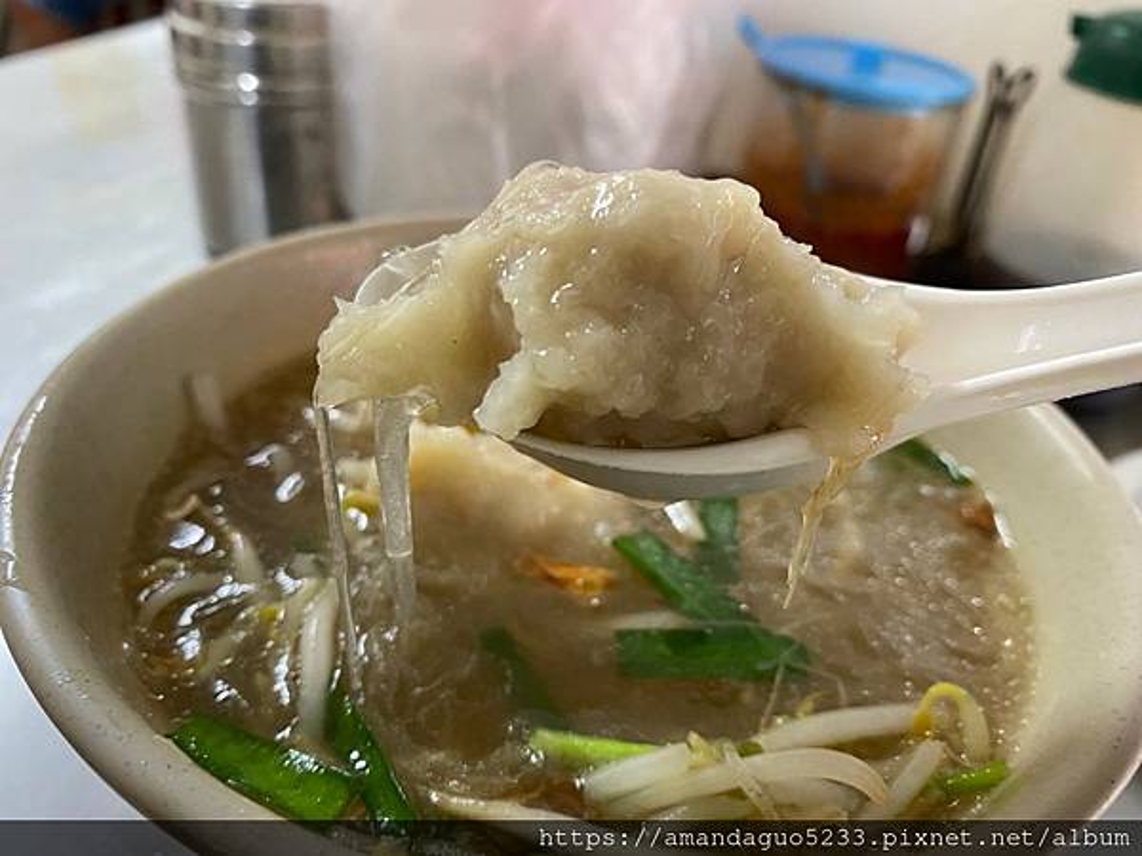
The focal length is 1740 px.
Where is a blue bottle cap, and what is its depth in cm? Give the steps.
Location: (859, 71)
Endpoints: (743, 38), (969, 94)
Apparent span = sqrt((969 - 743)^2 + (94 - 38)^2) = 233 px
Real span ≈ 8.3 cm
Distance = focal length * real span / apparent span = 1740 * 8.3 / 233 = 62.0 cm
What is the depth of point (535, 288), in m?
0.38
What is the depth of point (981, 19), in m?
0.66
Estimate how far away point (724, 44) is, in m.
0.67
